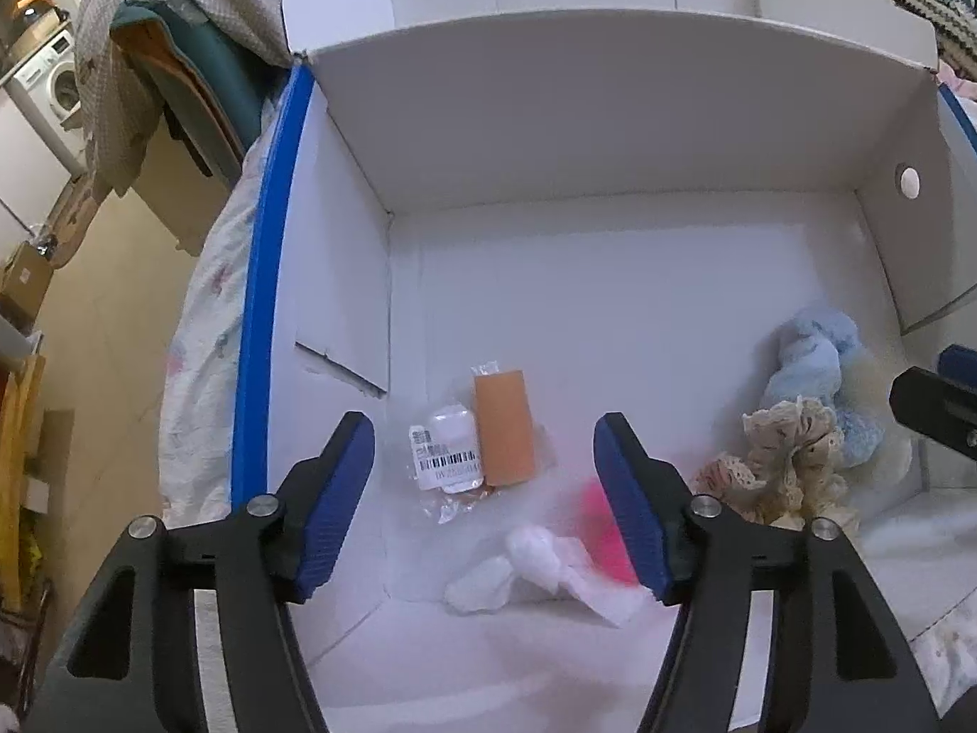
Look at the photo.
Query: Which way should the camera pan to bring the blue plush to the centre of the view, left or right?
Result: right
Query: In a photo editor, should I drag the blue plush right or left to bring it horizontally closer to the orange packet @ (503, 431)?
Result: left
